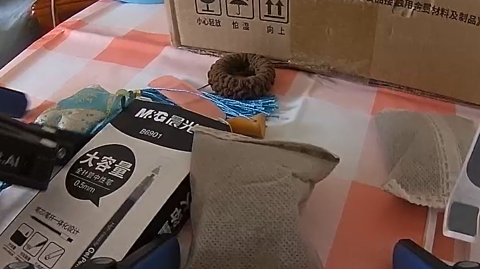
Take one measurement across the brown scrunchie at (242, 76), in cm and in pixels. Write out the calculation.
Physical size ~ 4.4 cm
Edge pixels: (207, 76), (275, 76)
Apparent size = 275 - 207 = 68 px
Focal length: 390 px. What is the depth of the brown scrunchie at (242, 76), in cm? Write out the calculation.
Distance from the camera = focal length * physical size / apparent size = 390 * 4.4 / 68 = 25.2 cm
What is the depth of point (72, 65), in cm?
27.5
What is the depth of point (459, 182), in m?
0.144
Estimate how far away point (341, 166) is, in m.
0.199
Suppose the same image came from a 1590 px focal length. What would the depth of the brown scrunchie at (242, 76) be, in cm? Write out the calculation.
Distance from the camera = focal length * physical size / apparent size = 1590 * 4.4 / 68 = 102.9 cm
